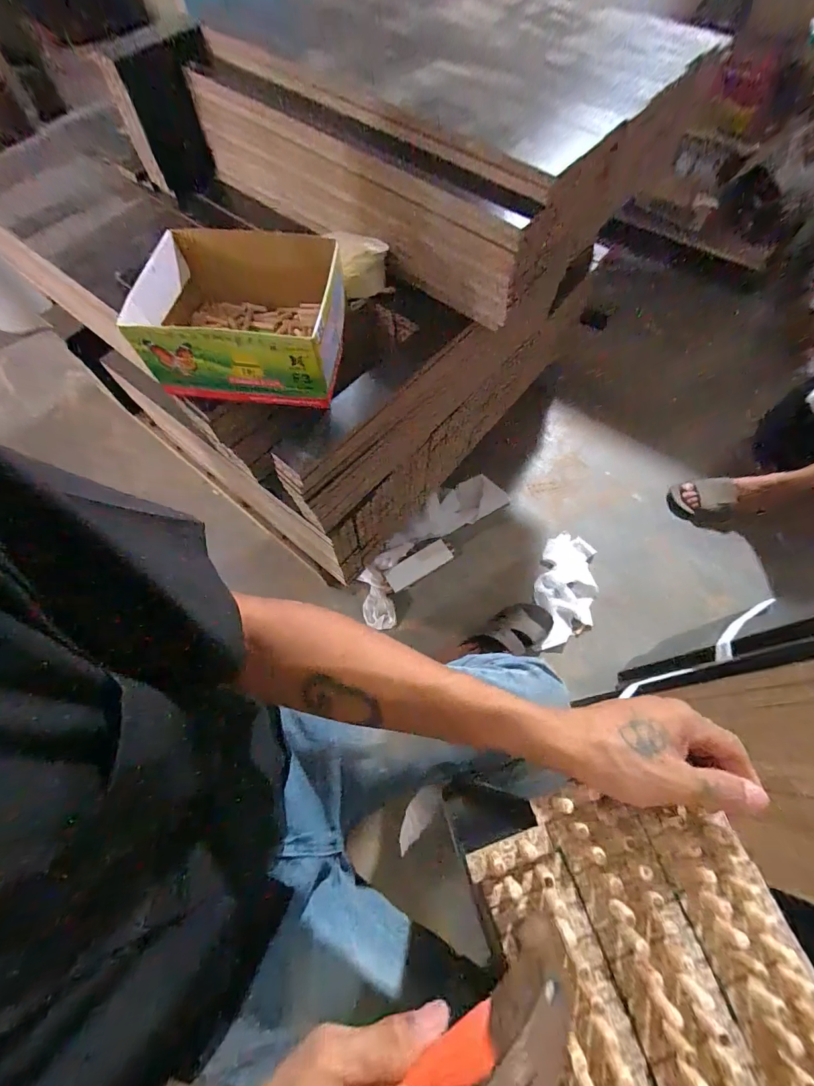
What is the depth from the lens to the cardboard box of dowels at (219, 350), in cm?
58.2
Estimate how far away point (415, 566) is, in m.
1.09
